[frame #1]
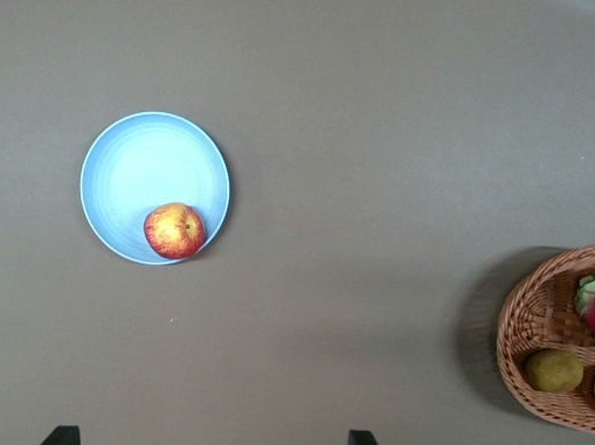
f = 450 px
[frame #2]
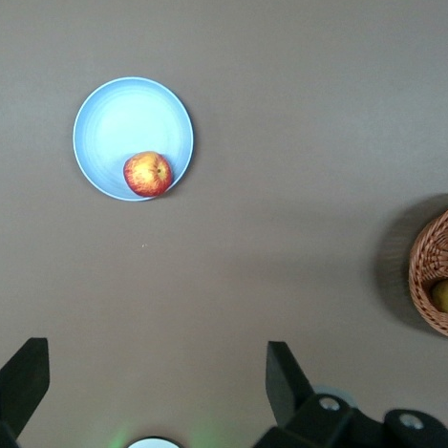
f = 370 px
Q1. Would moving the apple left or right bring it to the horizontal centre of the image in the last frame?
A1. right

